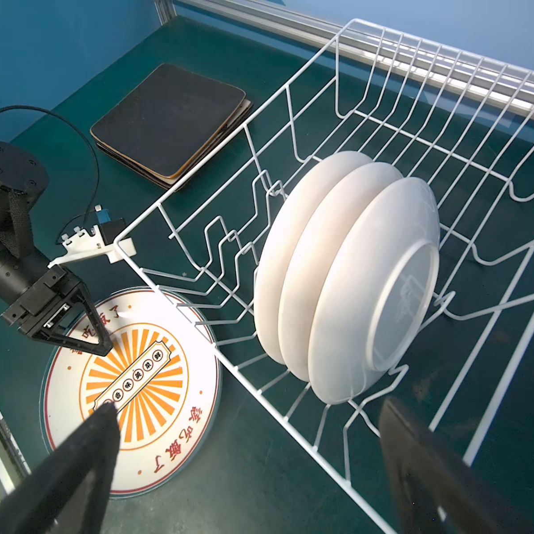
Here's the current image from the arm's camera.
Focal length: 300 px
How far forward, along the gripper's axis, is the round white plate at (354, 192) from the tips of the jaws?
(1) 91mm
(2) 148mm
(2)
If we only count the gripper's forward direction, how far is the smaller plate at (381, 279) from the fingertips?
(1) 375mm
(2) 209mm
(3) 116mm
(3)
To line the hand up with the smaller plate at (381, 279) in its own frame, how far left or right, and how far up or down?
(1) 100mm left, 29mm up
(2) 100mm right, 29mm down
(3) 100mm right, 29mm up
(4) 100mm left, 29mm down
(2)
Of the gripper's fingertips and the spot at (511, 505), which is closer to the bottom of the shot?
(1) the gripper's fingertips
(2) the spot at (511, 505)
(2)
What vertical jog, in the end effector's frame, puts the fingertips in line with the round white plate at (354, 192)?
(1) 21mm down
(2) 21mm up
(2)
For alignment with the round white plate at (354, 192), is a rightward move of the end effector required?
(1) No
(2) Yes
(2)
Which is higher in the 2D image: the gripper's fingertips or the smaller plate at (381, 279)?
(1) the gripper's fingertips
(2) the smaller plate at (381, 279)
(2)
